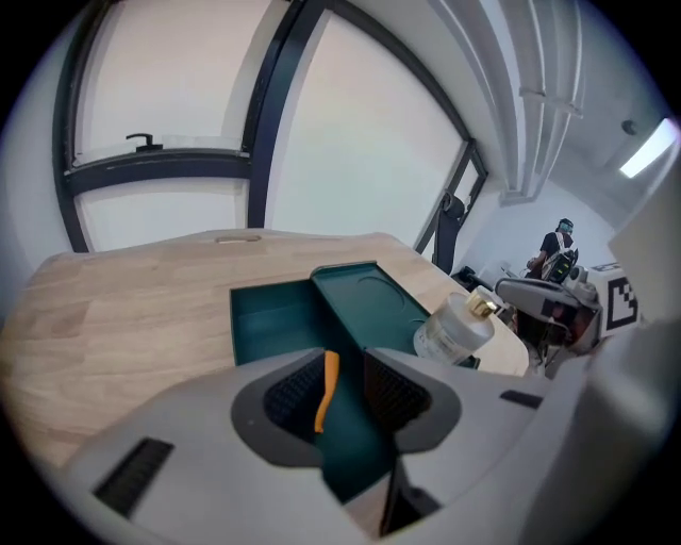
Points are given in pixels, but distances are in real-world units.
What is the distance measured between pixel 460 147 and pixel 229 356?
6.724 feet

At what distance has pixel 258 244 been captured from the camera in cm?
36.7

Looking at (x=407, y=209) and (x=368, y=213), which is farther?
(x=407, y=209)

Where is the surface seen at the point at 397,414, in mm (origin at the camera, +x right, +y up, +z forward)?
(32, -81, 71)

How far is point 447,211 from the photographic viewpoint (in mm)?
854

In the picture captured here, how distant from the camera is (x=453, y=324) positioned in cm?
12.4

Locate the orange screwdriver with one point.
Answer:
(331, 375)

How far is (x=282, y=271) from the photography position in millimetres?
314

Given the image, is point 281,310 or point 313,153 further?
point 313,153

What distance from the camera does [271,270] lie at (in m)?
0.306

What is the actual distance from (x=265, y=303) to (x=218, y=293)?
9.2 centimetres

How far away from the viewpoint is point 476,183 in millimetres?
1679

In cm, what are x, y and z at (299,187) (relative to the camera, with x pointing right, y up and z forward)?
(-19.8, 40.9, 71.1)

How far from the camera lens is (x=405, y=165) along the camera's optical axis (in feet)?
3.108

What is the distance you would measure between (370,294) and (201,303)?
0.830ft

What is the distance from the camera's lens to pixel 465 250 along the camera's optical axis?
2181 mm

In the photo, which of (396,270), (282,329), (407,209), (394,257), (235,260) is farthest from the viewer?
(407,209)

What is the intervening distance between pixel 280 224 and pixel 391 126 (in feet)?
2.754
